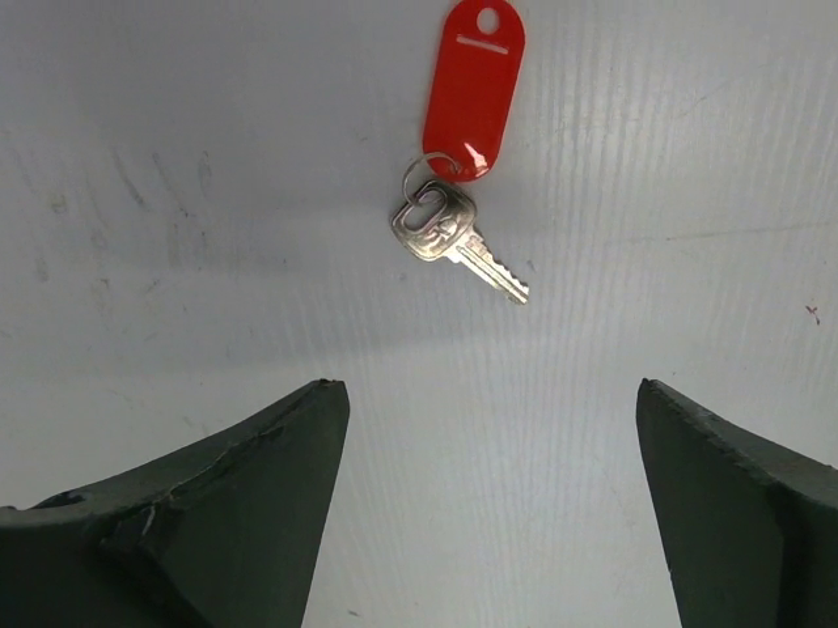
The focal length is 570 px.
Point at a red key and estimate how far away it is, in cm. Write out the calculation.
Location: (481, 49)
Opposite edges: (434, 82), (512, 97)
Size in the image = √((512 - 434)² + (97 - 82)²) = 79 px
Real size ≈ 2.2 cm
Distance = focal length · real size / size in the image = 570 · 2.2 / 79 = 15.9 cm
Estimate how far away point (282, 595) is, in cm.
10.5
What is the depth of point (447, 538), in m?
0.251
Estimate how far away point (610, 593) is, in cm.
29.0
